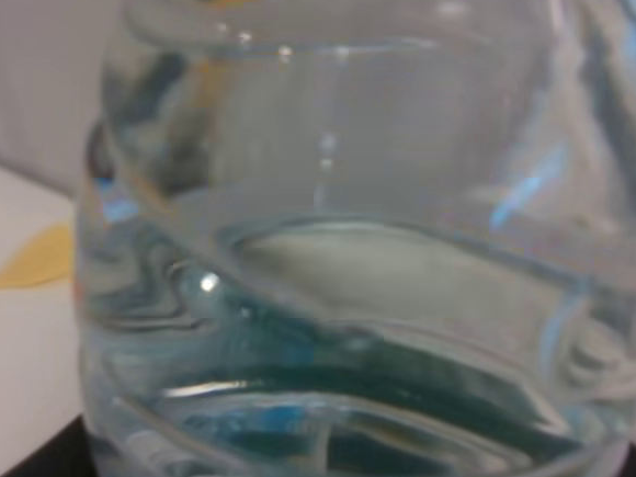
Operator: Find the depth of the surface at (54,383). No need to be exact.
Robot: 42 cm
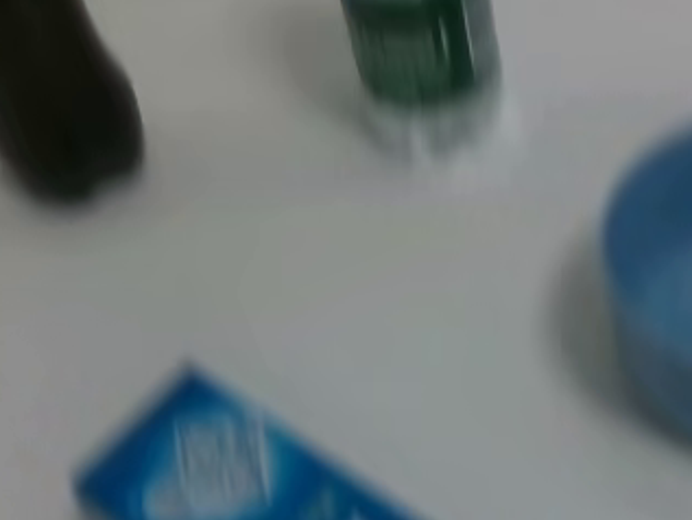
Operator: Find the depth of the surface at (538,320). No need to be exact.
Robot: 50 cm
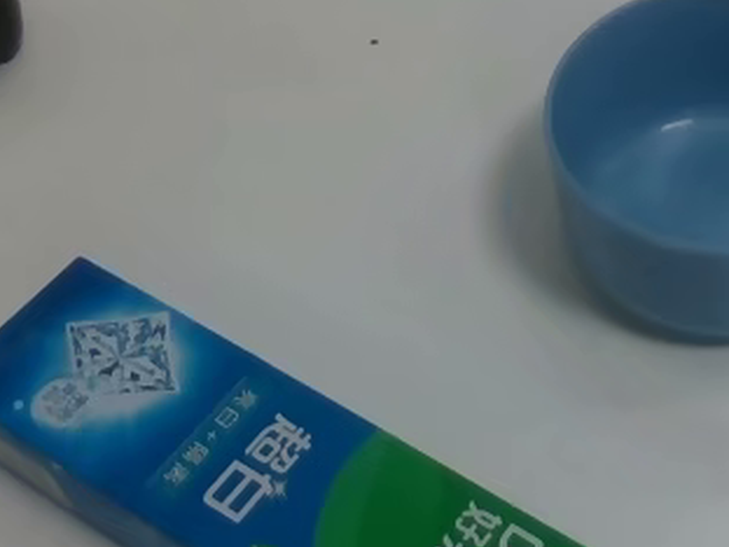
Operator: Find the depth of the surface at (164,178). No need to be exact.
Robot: 52 cm
